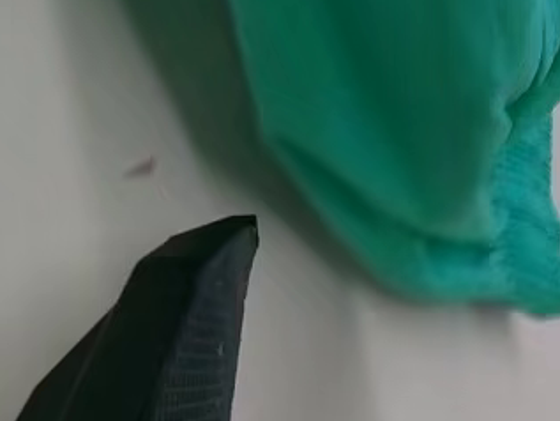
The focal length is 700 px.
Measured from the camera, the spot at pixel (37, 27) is 0.10 meters away.
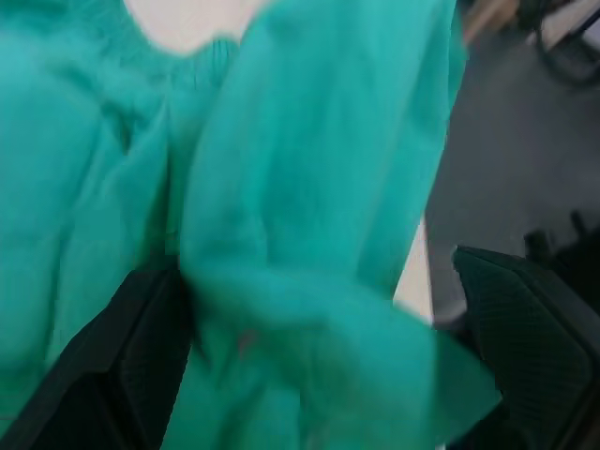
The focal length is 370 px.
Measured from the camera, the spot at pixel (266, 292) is 0.08 meters away.
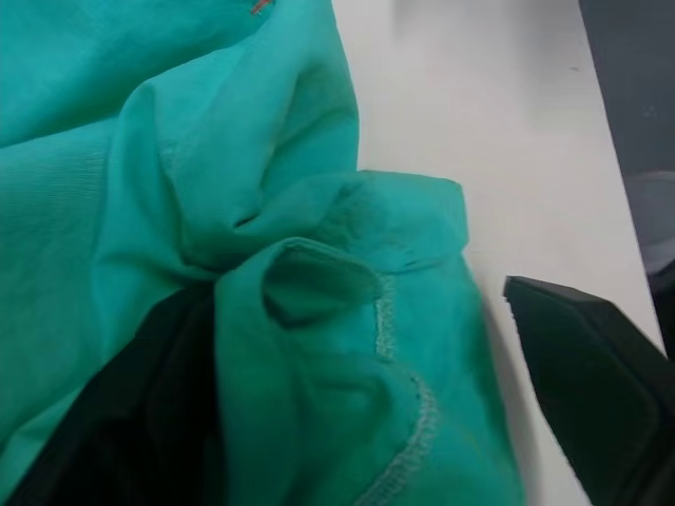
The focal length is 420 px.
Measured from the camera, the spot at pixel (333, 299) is 0.09 meters away.
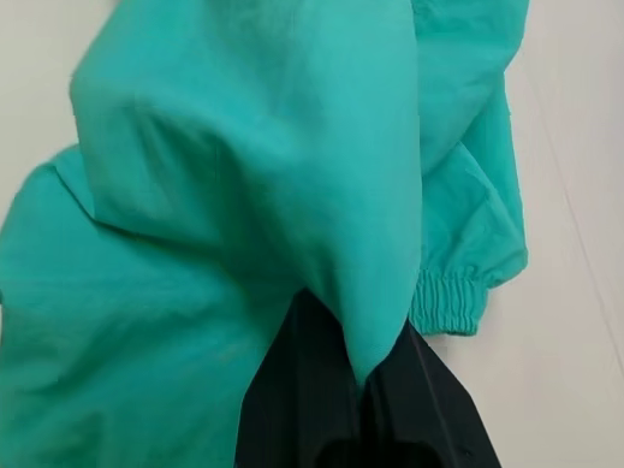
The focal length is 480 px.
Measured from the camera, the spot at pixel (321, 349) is 0.07 meters away.
